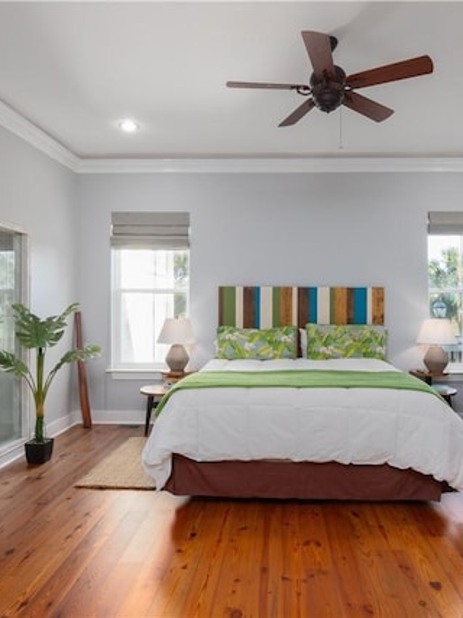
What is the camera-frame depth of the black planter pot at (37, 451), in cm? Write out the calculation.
Edges: (24, 451), (52, 451)
True span across the view: about 22.8 cm
Apparent span = 52 - 24 = 28 px
Focal length: about 450 px
Depth = focal length * true span / apparent span = 450 * 22.8 / 28 = 366.4 cm
